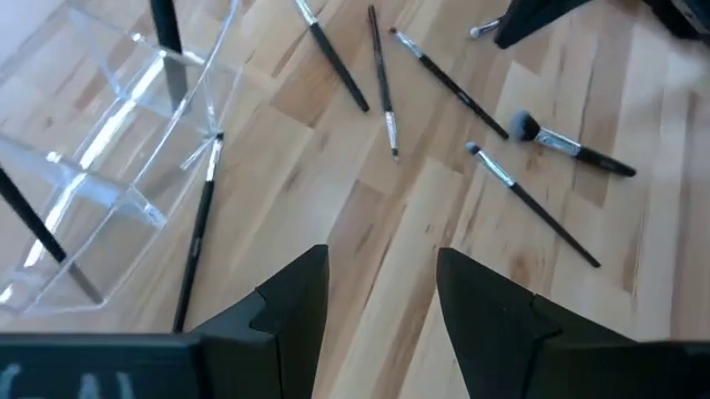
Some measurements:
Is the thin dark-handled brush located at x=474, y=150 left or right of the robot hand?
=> Right.
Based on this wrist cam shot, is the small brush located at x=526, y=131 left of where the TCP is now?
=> No.
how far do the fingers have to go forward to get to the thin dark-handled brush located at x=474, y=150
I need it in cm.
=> Around 20.4cm.
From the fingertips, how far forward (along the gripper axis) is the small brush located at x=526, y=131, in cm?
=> Around 21.8cm.
